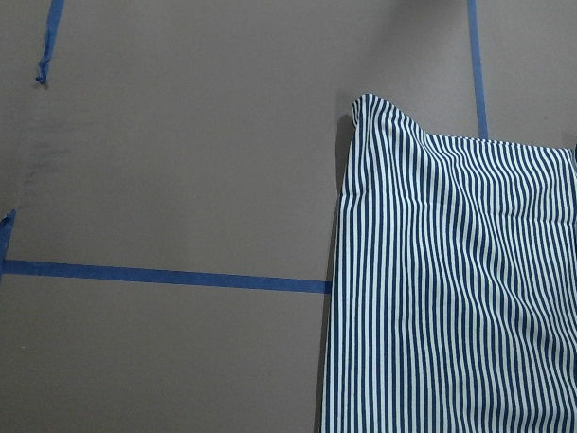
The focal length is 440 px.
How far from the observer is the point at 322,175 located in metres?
0.383

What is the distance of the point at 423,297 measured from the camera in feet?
1.188

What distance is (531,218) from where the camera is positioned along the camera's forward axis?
1.325ft

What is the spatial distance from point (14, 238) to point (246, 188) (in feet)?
0.577

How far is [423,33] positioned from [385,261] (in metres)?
0.243

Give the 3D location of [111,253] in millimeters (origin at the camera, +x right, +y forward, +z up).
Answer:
(-133, 334, -28)

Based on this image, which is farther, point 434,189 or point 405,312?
point 434,189

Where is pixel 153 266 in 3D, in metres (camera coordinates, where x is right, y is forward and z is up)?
(-0.102, 0.336, -0.038)

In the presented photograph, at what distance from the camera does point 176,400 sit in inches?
12.34

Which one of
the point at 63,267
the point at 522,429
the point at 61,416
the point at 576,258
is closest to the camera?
the point at 61,416

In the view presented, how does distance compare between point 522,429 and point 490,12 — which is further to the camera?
point 490,12

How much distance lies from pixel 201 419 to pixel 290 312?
0.324 feet

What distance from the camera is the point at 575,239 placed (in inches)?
15.94

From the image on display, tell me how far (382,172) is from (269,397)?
0.206 m

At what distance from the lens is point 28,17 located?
1.234ft

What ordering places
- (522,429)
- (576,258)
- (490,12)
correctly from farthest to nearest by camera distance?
(490,12)
(576,258)
(522,429)

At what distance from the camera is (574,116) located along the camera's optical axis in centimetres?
44.9

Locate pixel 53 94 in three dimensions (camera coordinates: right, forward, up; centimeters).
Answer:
(-19.1, 36.1, 9.9)

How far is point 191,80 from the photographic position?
38.6cm

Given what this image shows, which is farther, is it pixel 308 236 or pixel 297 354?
pixel 308 236

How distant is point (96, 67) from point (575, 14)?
1.670ft

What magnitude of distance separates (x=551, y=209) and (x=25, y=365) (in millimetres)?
453

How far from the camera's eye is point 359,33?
1.415 feet
